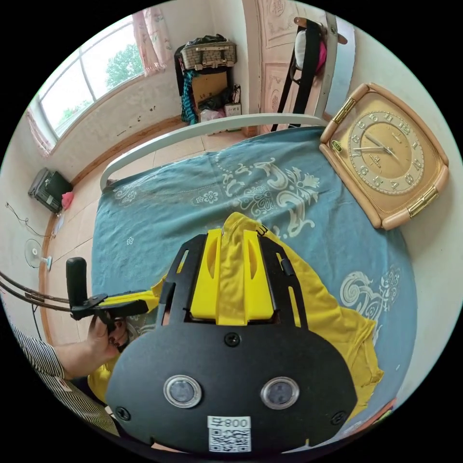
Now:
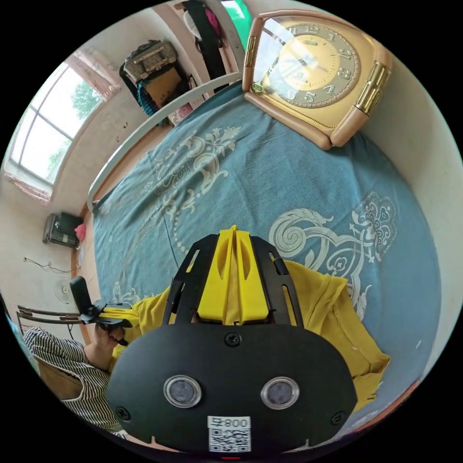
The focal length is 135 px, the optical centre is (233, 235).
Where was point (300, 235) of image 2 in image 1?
[357, 290]
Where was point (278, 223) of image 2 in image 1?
[346, 280]
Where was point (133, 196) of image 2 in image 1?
[182, 199]
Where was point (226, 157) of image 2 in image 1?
[311, 207]
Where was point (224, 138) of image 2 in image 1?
[306, 183]
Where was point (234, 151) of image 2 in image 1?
[318, 204]
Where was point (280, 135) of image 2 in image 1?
[349, 203]
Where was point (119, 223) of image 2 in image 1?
[151, 225]
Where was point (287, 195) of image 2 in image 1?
[353, 259]
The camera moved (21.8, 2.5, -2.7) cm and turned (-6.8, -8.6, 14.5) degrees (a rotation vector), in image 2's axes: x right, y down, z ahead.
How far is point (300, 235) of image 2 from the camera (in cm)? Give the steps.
Match in image 1: (357, 290)
Lens distortion: too large to triangulate
Depth ≈ 20.1 cm
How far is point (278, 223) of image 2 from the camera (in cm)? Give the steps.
Match in image 1: (346, 280)
Lens distortion: too large to triangulate
Depth ≈ 21.7 cm
